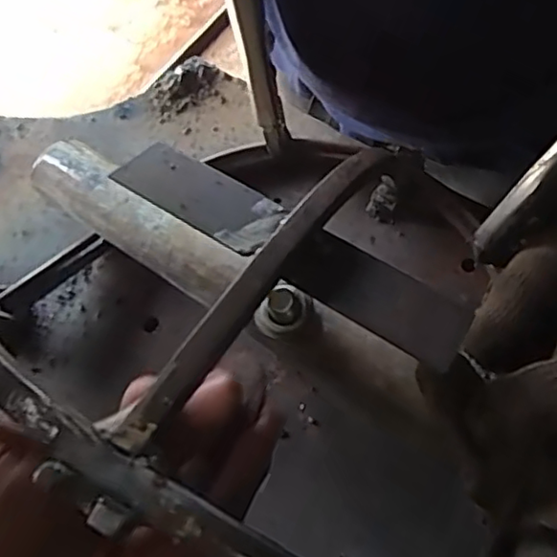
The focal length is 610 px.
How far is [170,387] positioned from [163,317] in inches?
5.37

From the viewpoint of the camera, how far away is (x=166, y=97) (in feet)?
1.202

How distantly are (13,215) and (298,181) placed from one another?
0.505ft

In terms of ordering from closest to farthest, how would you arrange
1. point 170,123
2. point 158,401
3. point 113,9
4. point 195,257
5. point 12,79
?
1. point 158,401
2. point 195,257
3. point 170,123
4. point 12,79
5. point 113,9

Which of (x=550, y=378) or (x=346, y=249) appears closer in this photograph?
(x=550, y=378)

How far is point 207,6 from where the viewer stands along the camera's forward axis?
60.13 inches

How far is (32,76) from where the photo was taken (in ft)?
5.017

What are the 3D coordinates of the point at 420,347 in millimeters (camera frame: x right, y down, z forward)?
(47, 22, 201)

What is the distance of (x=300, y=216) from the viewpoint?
21.5cm

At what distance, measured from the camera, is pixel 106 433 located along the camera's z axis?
18.9 cm

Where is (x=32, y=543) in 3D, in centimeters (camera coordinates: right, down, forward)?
(-6.3, 6.8, 19.3)

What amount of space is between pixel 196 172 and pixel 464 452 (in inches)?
5.49

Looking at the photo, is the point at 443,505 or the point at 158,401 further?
the point at 443,505

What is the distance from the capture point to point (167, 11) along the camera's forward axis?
1.558m

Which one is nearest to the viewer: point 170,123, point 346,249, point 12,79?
point 346,249

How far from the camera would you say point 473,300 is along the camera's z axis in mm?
300

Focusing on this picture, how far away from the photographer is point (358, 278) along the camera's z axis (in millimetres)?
213

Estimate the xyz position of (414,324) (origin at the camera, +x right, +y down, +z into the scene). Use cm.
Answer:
(4.6, 1.5, 20.4)

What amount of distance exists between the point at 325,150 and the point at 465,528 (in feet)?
0.630

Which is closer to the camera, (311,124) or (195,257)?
(195,257)

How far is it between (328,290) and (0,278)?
20.6 cm

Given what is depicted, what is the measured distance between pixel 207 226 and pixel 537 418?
131mm

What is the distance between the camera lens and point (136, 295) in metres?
0.333
